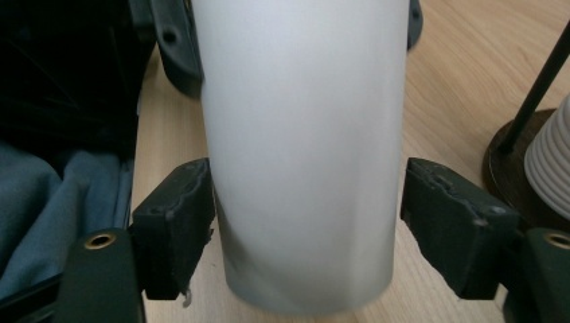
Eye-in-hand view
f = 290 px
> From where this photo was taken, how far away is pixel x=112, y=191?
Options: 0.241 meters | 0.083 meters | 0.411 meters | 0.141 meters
0.241 meters
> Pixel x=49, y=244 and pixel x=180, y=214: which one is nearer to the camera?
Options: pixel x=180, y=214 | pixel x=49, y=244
pixel x=180, y=214
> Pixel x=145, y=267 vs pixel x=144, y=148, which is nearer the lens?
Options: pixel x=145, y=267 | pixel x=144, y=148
pixel x=145, y=267
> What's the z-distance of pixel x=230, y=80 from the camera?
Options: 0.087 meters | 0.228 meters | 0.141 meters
0.087 meters
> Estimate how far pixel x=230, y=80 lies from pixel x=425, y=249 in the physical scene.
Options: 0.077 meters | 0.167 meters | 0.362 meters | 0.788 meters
0.077 meters
